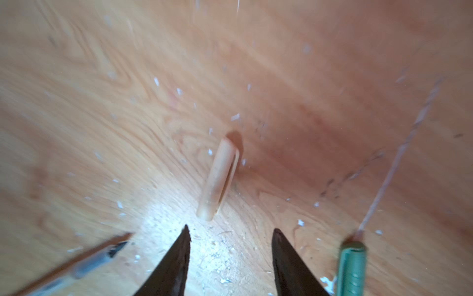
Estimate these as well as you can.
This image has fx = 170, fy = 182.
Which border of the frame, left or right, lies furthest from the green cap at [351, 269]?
left
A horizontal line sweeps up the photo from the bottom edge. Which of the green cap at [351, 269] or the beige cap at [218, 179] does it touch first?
the green cap
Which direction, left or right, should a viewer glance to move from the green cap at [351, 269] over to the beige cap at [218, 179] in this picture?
left
